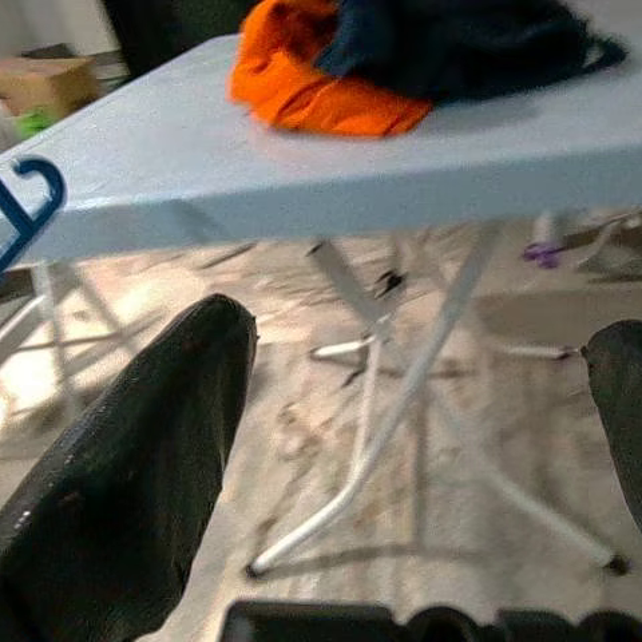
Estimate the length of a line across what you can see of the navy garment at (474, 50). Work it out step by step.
True span ≈ 25.4 cm
Edges: (323, 50), (623, 50)
Span in the image = 623 − 323 = 300 px
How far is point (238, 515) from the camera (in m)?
1.009
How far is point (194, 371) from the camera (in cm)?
7.4
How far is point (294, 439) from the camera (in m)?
1.139
